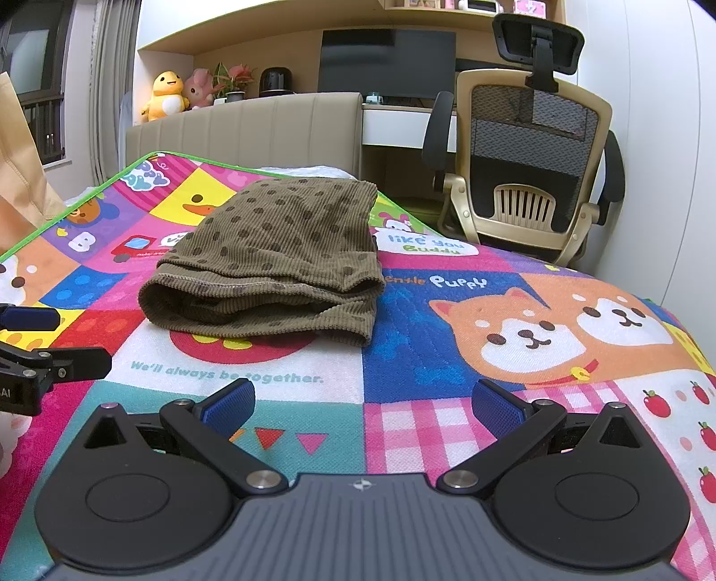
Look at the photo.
Do you think pixel <215, 183> or the garment at <278, 259> is closer to the camera?
Answer:
The garment at <278, 259> is in front.
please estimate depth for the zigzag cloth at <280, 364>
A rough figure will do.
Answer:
The camera can't see the zigzag cloth from here.
Depth order question: does pixel <173, 375> come after the monitor at <385, 63> going away from the camera?
Answer:
No
Between pixel <144, 386> and pixel <450, 66>, what's closest to the camera?
Answer:
pixel <144, 386>
Where in the image can you see an office chair?
Answer:
<533, 170>
